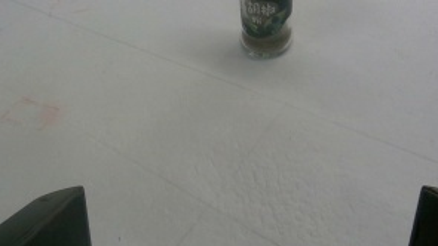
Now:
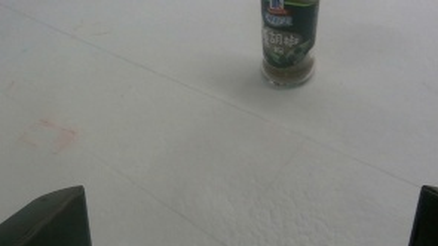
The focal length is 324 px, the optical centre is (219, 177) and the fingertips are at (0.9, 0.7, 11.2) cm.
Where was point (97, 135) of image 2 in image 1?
[81, 110]
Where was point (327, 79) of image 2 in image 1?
[304, 48]
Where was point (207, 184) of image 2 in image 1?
[191, 151]
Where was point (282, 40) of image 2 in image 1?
[260, 9]
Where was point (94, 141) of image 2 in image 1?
[78, 116]
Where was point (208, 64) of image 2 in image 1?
[188, 38]
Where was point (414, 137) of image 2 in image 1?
[387, 99]
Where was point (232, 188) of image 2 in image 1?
[216, 154]
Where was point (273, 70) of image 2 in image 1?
[252, 41]
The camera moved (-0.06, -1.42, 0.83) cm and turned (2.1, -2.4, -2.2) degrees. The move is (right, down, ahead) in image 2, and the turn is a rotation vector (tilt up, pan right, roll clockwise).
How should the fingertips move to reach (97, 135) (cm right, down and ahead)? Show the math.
Match in image 1: (81, 110)
Lens distortion: small
Without the rotation = (81, 110) rotated by (-2.1, 2.4, 2.2) degrees = (100, 118)
Parallax in y = 118 - 135 = -17 px
Pixels from centre = 118 - 177 = -59 px
Depth = (focal length × move down - pixels from centre × move ahead) / parallax = (324 × (-1.42) - (-59) × 0.83) / (-17) = (-460.08 - (-48.97)) / (-17) = -411.11 / (-17) = 24.2 cm
Right of the camera = (x - centre x) × depth / focal length = (97 - 219) × 24.2 / 324 = -9.1 cm
Down from the camera = (y - centre y) × depth / focal length = (135 - 177) × 24.2 / 324 = -3.1 cm
From the fingertips = (right, down, depth) - fingertips = (-9.1, -3.1, 24.2) - (0.9, 0.7, 11.2) = (-10.0, -3.8, 13.0) cm
Between the fingers? no
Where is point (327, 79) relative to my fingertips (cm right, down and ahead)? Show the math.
Match in image 1: (304, 48)
Lens distortion: small
Without the rotation = (304, 48) rotated by (-2.1, 2.4, 2.2) degrees = (322, 64)
Parallax in y = 64 - 79 = -15 px
Pixels from centre = 64 - 177 = -113 px
Depth = (focal length × move down - pixels from centre × move ahead) / parallax = (324 × (-1.42) - (-113) × 0.83) / (-15) = (-460.08 - (-93.79)) / (-15) = -366.29 / (-15) = 24.4 cm
Right of the camera = (x - centre x) × depth / focal length = (327 - 219) × 24.4 / 324 = 8.1 cm
Down from the camera = (y - centre y) × depth / focal length = (79 - 177) × 24.4 / 324 = -7.4 cm
From the fingertips = (right, down, depth) - fingertips = (8.1, -7.4, 24.4) - (0.9, 0.7, 11.2) = (7.2, -8.1, 13.2) cm
Between the fingers? no
